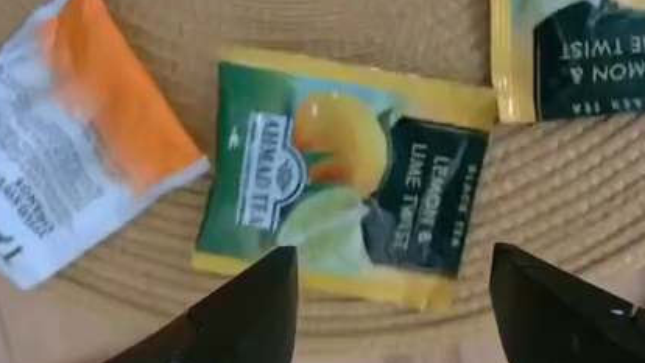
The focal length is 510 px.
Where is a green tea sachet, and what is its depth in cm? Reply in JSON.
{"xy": [352, 142], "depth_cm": 14.1}
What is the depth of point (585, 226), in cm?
14.6
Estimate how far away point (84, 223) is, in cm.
14.6
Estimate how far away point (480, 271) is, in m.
0.151
